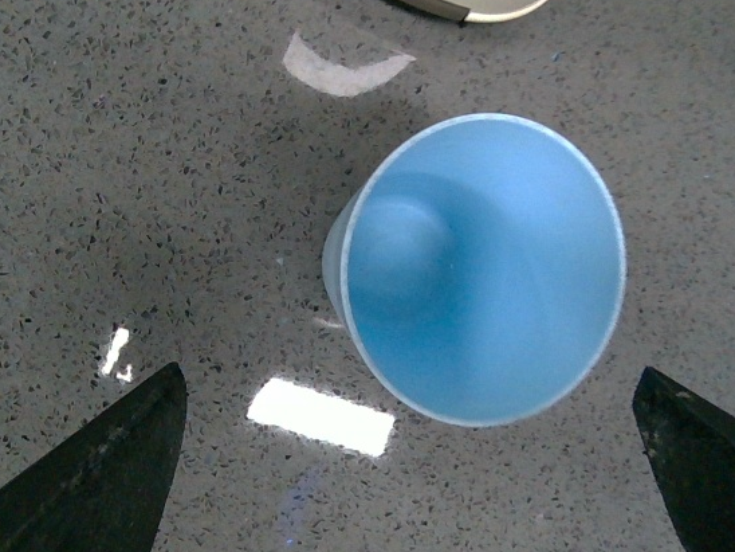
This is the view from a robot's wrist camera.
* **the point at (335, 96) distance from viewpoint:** 208mm
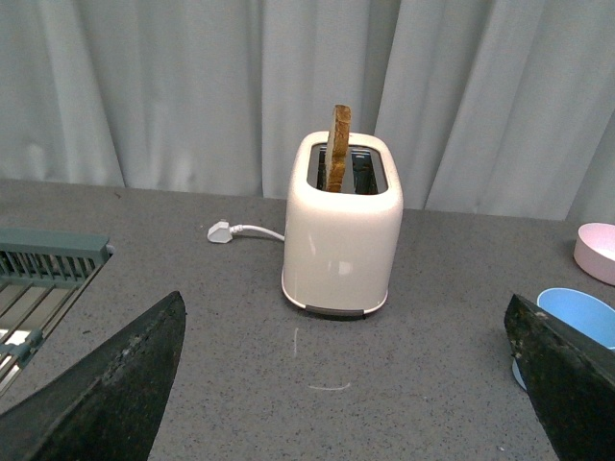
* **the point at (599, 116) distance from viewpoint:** 610mm
